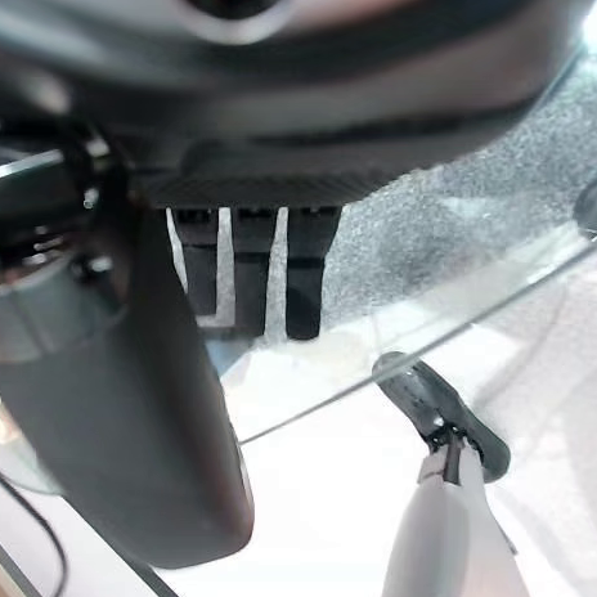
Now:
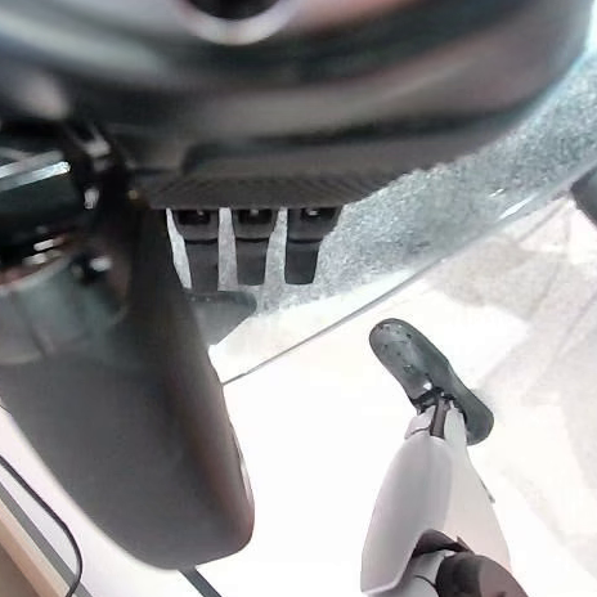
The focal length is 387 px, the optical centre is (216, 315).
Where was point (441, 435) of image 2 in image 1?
[456, 480]
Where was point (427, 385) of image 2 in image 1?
[439, 421]
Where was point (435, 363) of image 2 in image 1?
[445, 396]
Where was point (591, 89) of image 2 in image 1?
[586, 115]
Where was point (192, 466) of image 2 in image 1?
on the gripper
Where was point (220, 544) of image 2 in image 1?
on the gripper
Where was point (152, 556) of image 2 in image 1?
on the gripper
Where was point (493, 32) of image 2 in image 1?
on the gripper
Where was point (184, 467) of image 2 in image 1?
on the gripper
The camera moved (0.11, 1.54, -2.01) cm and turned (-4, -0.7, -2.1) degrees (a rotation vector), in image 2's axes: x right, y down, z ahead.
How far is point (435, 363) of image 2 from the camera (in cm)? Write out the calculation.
Same point in image 1: (445, 396)
Lens distortion: small
With the camera's turn undone = (445, 396) rotated by (4, 0.7, 2.1) degrees = (446, 377)
Parallax in y = 377 - 363 = 14 px
Pixels from centre = 377 - 315 = 62 px
Depth = (focal length × move down - pixels from centre × move ahead) / parallax = (387 × 1.54 - 62 × (-2.01)) / 14 = (595.98 - (-124.62)) / 14 = 720.6 / 14 = 51.5 cm
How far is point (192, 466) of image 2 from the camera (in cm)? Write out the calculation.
Same point in image 1: it moves with the camera, so can't triangulate
Depth by eye ≈ 6.3 cm
